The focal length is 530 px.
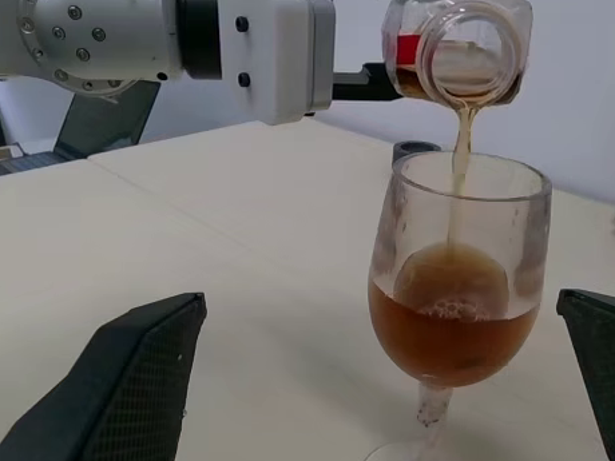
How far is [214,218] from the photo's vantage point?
0.570m

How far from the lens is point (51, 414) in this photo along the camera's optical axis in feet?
0.202

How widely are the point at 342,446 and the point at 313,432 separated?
19 millimetres

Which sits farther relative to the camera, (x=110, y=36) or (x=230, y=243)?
(x=230, y=243)

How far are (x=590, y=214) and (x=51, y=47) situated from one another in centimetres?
57.0

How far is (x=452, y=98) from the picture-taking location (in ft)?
0.683

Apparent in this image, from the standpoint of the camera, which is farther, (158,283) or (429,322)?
(158,283)

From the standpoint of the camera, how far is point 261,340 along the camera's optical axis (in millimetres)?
372

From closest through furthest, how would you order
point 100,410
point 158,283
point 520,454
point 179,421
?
point 100,410 → point 179,421 → point 520,454 → point 158,283

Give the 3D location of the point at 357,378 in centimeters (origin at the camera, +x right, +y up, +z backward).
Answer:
(3.2, -9.6, -33.4)

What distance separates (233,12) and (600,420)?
0.190 metres

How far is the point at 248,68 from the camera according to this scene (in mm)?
216

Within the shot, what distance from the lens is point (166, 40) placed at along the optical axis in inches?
9.38

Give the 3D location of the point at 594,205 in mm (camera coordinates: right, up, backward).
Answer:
(346, 31, -620)

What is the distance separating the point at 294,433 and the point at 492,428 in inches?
4.50

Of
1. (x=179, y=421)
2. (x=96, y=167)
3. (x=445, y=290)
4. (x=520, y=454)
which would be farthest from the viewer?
(x=96, y=167)

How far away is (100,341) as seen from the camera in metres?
0.074

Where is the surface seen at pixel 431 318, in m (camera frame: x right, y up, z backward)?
(0.048, -0.035, -0.203)

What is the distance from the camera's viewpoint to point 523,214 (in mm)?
191

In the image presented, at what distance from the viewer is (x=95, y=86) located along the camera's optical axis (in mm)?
253

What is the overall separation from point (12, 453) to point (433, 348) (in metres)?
0.174

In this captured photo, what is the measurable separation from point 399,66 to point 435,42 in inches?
0.81

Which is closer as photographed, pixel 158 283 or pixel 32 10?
pixel 32 10
